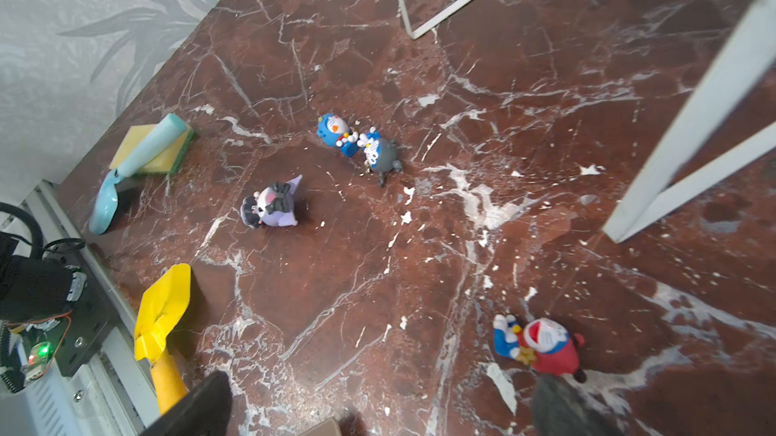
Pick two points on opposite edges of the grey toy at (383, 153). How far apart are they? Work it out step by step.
Actual size ≈ 3.0 cm
Edges: (367, 162), (396, 146)
Size in the image = √((396 − 367)² + (162 − 146)²) = 33 px
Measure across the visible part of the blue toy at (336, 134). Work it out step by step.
Actual size ≈ 5.0 cm
Edges: (319, 118), (356, 152)
Size in the image = √((356 − 319)² + (152 − 118)²) = 50 px
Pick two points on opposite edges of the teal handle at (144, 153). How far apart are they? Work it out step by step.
Actual size ≈ 10.8 cm
Edges: (122, 176), (180, 119)
Size in the image = √((180 − 122)² + (176 − 119)²) = 81 px
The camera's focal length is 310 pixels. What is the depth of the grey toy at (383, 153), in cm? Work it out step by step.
Distance from the camera = focal length × actual size / size in the image = 310 × 3.0 / 33 = 28.2 cm
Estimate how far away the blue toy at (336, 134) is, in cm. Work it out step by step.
Distance from the camera = focal length × actual size / size in the image = 310 × 5.0 / 50 = 31.0 cm
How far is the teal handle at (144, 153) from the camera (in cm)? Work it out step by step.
Distance from the camera = focal length × actual size / size in the image = 310 × 10.8 / 81 = 41.3 cm
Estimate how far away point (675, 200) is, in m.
0.202
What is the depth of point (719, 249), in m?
0.185
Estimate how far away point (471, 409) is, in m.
0.195
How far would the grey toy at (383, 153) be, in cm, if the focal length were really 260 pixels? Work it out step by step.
Distance from the camera = focal length × actual size / size in the image = 260 × 3.0 / 33 = 23.6 cm
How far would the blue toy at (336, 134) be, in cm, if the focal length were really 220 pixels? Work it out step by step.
Distance from the camera = focal length × actual size / size in the image = 220 × 5.0 / 50 = 22.0 cm
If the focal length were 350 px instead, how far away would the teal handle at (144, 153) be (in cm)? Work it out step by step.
Distance from the camera = focal length × actual size / size in the image = 350 × 10.8 / 81 = 46.7 cm
